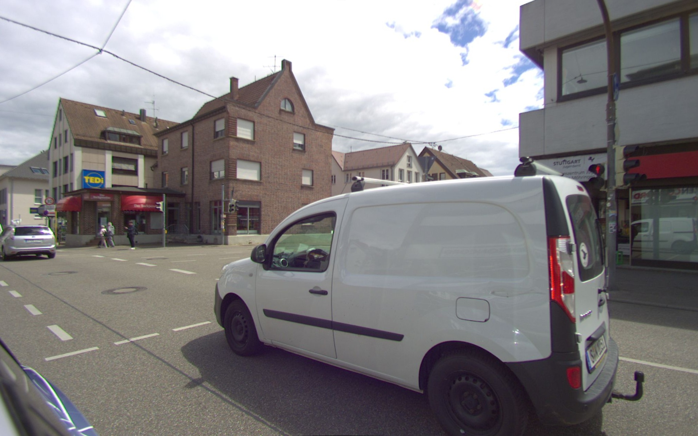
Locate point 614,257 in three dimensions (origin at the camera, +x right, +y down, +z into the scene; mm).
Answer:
(1402, 203, 1875)

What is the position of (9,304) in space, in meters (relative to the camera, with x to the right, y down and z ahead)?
(-6.20, 1.58, 6.73)

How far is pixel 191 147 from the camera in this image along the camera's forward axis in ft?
96.7

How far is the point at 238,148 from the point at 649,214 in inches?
1044

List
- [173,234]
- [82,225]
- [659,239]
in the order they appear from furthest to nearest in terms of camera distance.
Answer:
1. [173,234]
2. [82,225]
3. [659,239]

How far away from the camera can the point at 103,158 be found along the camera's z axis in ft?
129

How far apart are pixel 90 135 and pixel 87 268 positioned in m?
34.6

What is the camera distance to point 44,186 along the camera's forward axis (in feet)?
173

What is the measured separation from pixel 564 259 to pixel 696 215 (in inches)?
23.0

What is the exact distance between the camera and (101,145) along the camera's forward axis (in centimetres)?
3904

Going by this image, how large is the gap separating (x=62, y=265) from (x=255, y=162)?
15392mm

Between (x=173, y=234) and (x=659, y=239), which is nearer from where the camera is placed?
(x=659, y=239)

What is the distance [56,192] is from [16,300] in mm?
47478

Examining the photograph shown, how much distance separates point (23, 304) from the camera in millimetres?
6785

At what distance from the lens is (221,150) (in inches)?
1033

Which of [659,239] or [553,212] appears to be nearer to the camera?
[659,239]

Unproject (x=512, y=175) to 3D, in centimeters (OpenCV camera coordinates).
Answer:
(108, -26, 232)

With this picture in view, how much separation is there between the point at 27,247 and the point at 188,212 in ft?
52.4

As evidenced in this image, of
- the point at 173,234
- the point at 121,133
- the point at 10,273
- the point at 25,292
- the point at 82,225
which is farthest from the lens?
the point at 121,133

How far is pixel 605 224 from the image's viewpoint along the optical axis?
1936 millimetres

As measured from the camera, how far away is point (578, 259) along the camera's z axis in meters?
1.96

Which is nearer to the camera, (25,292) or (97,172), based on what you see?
(25,292)

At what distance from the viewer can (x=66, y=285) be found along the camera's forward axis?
28.7 ft
